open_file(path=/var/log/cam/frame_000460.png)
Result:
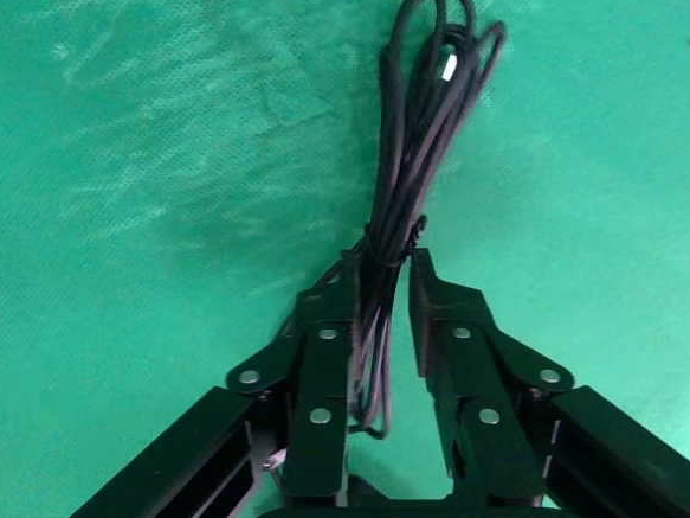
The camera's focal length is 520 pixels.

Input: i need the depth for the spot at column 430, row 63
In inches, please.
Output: 6.1 inches from the camera.
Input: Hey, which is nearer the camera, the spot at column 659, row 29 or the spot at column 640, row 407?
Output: The spot at column 659, row 29 is closer to the camera.
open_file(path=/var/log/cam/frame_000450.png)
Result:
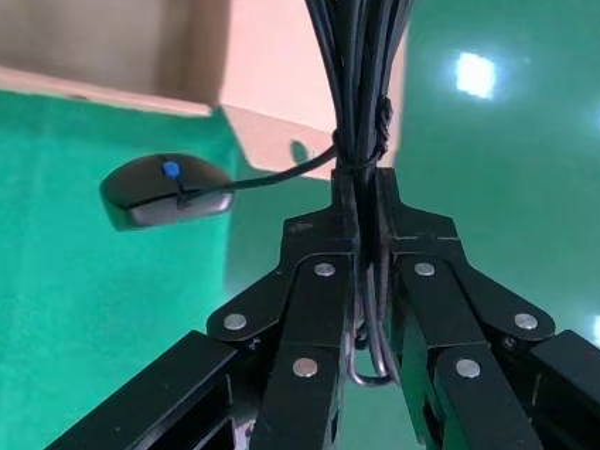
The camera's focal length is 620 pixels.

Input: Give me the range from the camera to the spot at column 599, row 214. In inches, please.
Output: I'd say 31.1 inches.
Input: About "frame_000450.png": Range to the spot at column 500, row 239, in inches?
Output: It's 27.3 inches away.
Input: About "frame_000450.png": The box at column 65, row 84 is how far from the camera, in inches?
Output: The box at column 65, row 84 sits about 15.7 inches away.
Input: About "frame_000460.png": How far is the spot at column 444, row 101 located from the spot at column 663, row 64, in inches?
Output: About 3.2 inches, straight-line.
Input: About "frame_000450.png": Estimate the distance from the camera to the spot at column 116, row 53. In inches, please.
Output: It's about 18.1 inches away.
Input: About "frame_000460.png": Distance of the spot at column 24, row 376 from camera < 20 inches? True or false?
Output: true
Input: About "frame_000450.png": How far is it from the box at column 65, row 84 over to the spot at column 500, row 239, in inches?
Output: My estimate is 19.3 inches.
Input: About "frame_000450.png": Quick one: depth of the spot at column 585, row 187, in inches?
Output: Estimated at 30.3 inches.
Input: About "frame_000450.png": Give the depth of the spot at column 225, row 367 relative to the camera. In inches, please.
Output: 3.8 inches.
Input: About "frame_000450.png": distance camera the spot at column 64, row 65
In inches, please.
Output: The depth is 17.4 inches.
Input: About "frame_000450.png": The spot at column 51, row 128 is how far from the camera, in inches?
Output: The depth is 17.4 inches.
